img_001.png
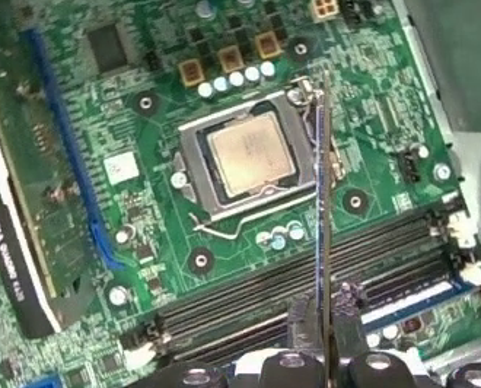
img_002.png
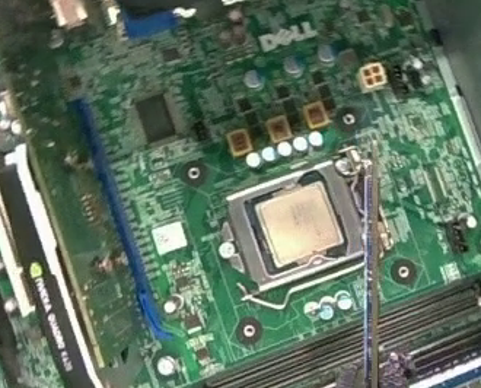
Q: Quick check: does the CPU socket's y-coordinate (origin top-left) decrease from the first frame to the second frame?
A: No.
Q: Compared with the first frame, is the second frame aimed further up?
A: Yes.
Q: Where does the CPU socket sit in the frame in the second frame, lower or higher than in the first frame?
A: Lower.
